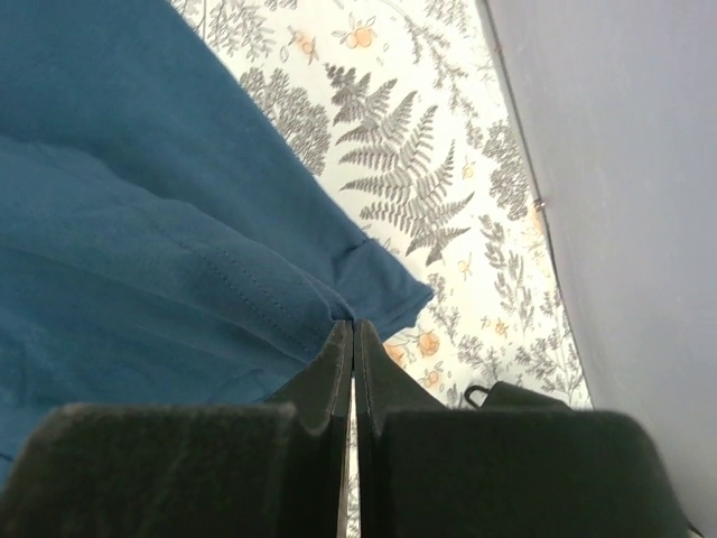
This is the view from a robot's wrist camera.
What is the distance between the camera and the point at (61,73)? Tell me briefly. I'd say 0.225 meters.
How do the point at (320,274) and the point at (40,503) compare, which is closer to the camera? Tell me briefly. the point at (40,503)
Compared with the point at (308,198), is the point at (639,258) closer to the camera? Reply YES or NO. NO
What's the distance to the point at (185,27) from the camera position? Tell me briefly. Roughly 0.249 meters.
